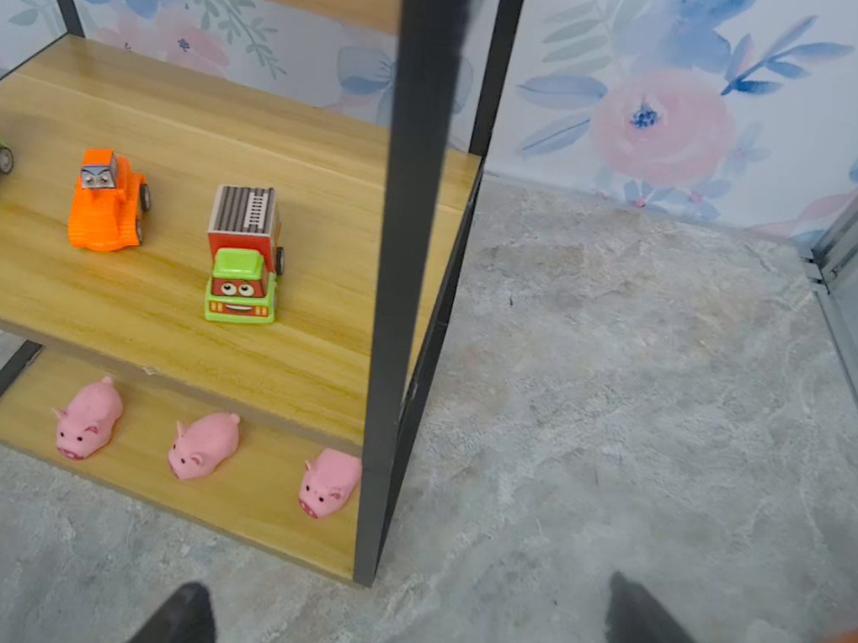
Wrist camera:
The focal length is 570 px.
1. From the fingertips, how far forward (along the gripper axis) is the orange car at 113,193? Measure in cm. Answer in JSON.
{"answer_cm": 19.4}
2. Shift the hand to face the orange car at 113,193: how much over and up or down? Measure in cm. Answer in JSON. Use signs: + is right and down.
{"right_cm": -13.5, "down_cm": -0.6}
